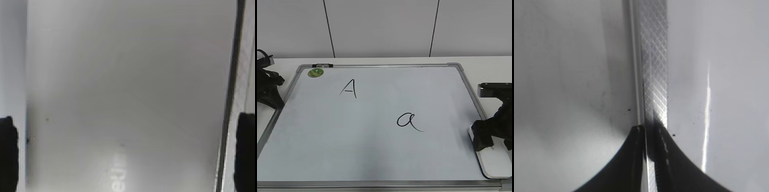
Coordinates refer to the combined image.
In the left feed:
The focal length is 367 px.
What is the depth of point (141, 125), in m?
0.119
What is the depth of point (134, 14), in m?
0.114
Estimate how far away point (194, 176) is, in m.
0.124
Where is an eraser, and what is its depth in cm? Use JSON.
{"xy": [127, 68], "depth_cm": 11.5}
